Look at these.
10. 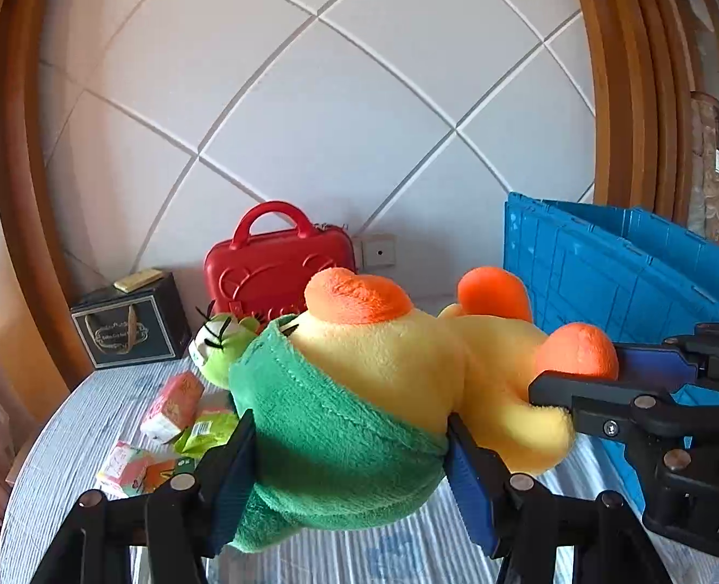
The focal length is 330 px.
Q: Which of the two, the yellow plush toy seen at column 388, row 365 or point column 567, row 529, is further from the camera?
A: The yellow plush toy seen at column 388, row 365.
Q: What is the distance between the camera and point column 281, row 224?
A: 69.9 cm.
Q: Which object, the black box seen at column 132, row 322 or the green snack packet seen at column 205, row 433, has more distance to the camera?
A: The black box.
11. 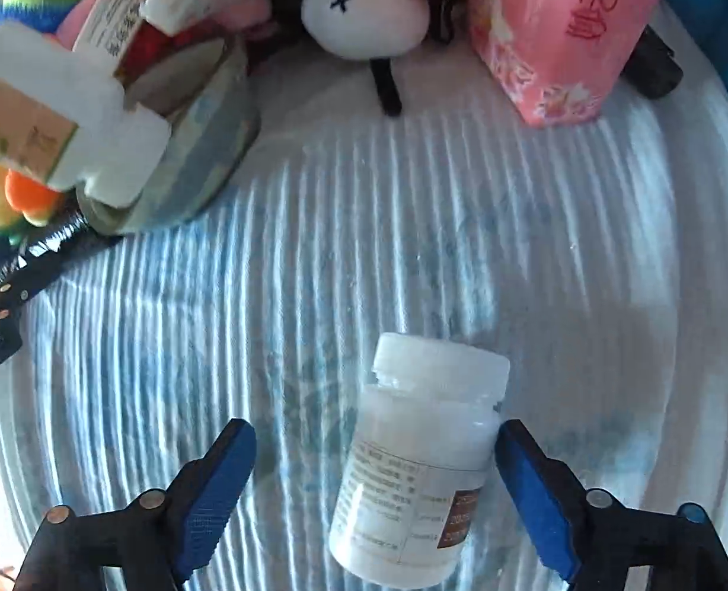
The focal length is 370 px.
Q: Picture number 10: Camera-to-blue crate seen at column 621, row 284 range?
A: 30.3 cm.
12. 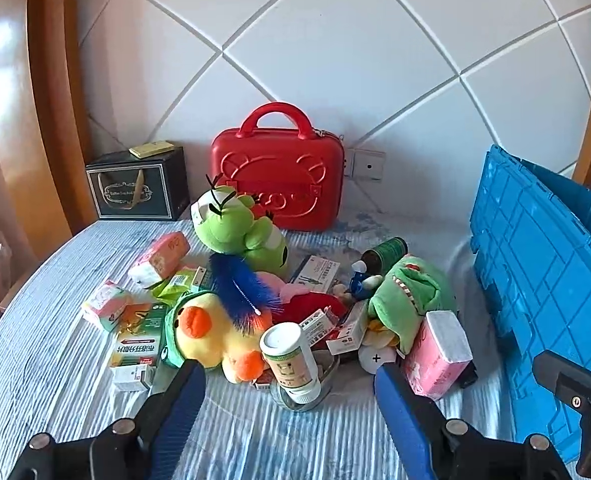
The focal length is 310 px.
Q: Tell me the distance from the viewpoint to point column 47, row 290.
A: 54.0 cm.
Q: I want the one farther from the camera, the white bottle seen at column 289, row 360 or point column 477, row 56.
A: Point column 477, row 56.
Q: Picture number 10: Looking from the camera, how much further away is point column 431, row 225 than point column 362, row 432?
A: 68.2 cm.
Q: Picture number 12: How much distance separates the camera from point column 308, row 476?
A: 29.7 cm.
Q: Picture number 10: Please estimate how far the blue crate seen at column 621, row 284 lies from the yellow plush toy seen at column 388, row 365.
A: 35.7 cm.
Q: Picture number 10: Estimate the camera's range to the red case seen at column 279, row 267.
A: 59.6 cm.
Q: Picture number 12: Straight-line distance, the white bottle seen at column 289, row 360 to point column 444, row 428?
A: 26.3 cm.
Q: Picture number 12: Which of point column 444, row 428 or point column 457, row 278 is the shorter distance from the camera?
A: Point column 444, row 428.
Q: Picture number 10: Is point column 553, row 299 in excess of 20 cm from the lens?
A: Yep.
